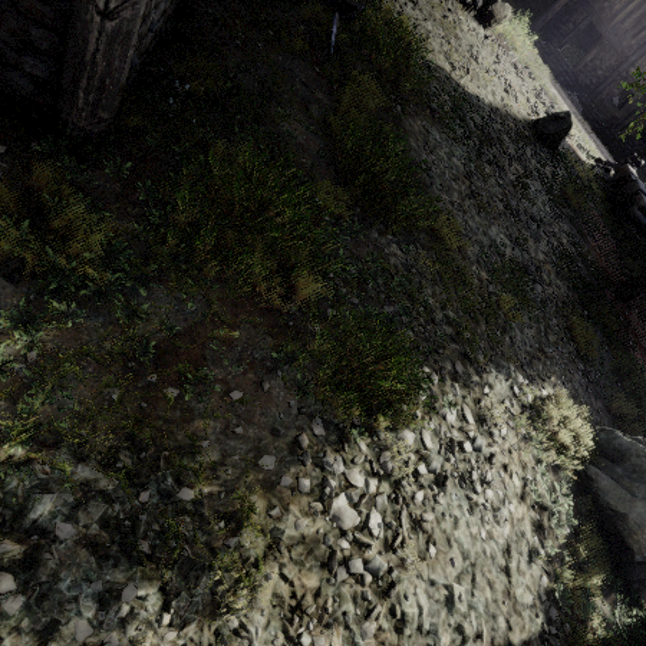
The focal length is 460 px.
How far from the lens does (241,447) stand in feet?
13.0

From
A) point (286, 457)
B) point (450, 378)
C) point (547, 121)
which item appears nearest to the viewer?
point (286, 457)

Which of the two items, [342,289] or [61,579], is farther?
[342,289]

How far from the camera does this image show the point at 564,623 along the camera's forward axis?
5.36 metres

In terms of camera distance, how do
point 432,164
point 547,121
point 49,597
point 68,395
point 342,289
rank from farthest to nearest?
point 547,121 > point 432,164 > point 342,289 > point 68,395 > point 49,597

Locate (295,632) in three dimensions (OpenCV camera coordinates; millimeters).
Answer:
(-228, 2504, 3489)

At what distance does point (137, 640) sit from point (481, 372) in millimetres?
5331

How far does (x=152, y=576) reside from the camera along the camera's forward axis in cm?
322

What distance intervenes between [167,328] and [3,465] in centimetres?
166

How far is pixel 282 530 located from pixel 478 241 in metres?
6.73

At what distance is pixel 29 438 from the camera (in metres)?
3.24

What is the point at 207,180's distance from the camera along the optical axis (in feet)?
16.7

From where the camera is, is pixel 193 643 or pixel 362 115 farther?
pixel 362 115

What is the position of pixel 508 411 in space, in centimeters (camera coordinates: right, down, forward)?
(265, 129, 659)

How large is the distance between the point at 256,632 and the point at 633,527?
5760 mm

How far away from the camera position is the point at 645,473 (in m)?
6.87

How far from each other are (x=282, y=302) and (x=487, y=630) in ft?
12.9

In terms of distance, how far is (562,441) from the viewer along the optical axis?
6.77 metres

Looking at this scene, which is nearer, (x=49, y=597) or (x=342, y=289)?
(x=49, y=597)

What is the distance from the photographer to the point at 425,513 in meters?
4.69

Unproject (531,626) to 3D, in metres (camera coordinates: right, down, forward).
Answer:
(2.33, 3.40, 4.92)

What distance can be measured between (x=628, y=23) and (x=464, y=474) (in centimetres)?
3000

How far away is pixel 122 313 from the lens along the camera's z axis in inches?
157
